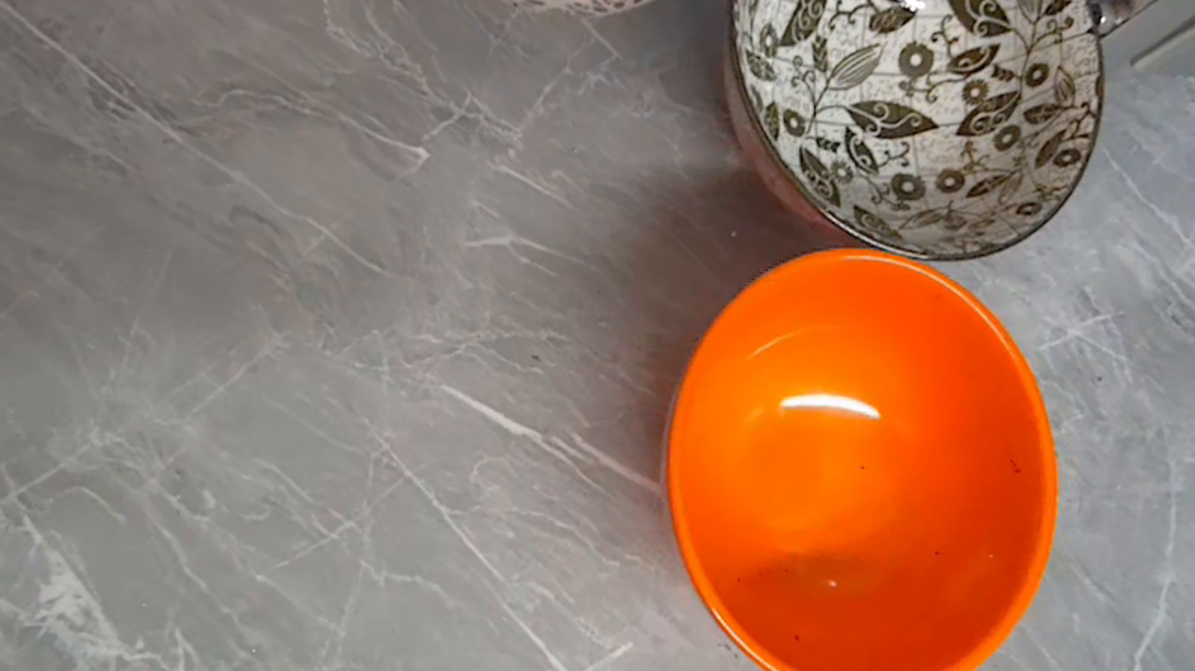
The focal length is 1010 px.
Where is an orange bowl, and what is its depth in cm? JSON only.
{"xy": [858, 452], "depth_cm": 30.3}
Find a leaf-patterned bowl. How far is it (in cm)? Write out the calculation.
Pixel: (918, 57)
Edges: (731, 33), (1100, 61)
Size in the image = sqrt((1100 - 731)^2 + (61 - 33)^2) = 370 px
Actual size: about 11.0 cm
Distance from the camera = focal length * actual size / size in the image = 1010 * 11.0 / 370 = 30.0 cm
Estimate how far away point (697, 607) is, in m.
0.306
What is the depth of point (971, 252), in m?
0.280
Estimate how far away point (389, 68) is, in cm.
30.2
